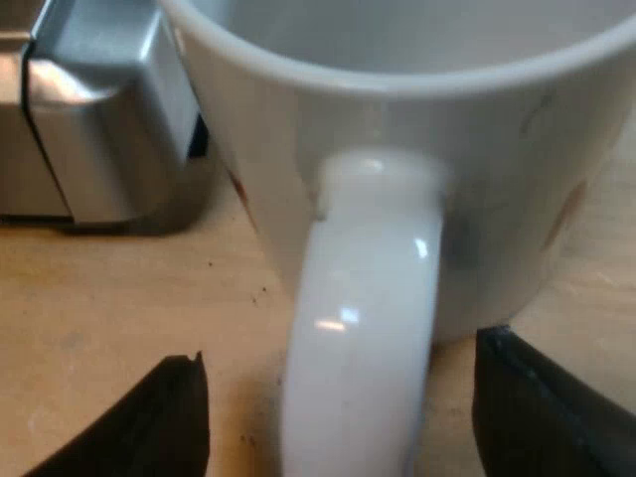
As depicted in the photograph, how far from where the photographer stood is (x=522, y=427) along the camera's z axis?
3.95 inches

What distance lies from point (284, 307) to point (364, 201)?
0.088 metres

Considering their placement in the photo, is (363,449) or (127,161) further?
(127,161)

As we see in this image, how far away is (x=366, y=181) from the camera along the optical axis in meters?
0.078

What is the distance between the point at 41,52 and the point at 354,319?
0.345 feet

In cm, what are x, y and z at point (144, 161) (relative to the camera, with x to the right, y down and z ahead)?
(-4.4, -2.1, 14.8)

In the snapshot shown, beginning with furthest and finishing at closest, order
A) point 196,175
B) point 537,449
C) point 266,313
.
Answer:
1. point 196,175
2. point 266,313
3. point 537,449

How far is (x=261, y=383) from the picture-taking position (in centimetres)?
15.1

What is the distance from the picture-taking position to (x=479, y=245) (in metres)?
0.103

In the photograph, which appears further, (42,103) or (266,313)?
(266,313)

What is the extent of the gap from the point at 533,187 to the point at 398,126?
0.095 feet

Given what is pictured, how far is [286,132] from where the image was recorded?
0.265 feet

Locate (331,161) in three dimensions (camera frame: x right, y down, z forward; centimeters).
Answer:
(0.1, -1.2, 8.1)

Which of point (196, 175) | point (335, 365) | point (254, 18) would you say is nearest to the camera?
point (335, 365)

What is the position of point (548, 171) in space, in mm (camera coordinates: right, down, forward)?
(32, -11, 89)

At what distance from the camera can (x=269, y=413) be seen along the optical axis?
14.7 centimetres

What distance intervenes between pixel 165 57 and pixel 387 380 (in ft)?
0.354

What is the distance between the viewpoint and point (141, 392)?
0.325 ft

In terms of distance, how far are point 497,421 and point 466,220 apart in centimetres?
4.1

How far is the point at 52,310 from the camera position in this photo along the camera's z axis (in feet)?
0.544

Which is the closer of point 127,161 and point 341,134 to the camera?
point 341,134

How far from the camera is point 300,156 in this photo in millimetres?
84
